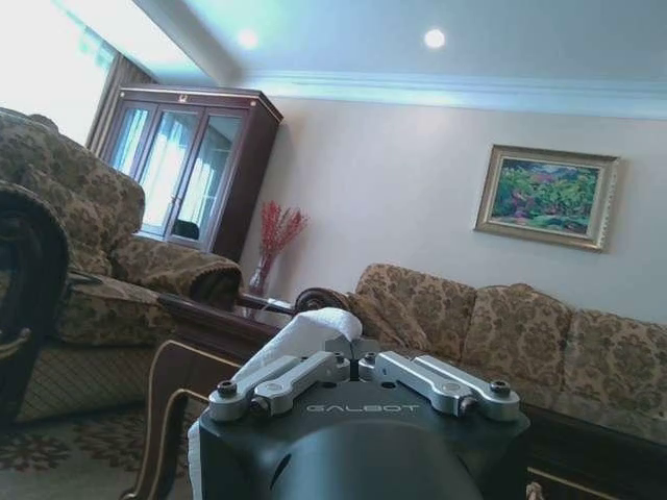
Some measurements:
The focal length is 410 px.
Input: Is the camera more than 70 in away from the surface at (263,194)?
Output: yes
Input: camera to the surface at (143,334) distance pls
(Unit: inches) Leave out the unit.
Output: 54.8
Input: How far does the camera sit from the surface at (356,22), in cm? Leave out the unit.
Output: 281.6
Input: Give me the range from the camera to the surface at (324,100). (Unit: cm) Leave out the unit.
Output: 350.6
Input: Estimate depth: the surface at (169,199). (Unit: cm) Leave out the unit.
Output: 336.4
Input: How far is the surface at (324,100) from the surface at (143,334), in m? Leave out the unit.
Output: 2.714
